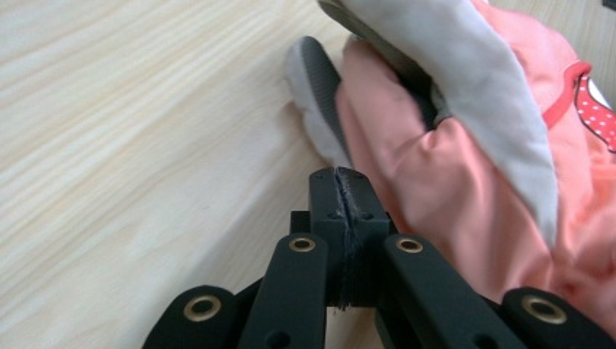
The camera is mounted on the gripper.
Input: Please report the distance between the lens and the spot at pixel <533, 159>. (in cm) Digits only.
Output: 8.8
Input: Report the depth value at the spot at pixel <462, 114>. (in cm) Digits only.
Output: 9.7
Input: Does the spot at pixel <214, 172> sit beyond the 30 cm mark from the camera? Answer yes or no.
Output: no
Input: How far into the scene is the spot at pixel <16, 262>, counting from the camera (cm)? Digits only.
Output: 11.5
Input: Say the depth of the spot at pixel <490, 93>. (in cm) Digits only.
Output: 9.3
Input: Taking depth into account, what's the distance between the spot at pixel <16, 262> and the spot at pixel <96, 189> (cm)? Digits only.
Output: 3.6
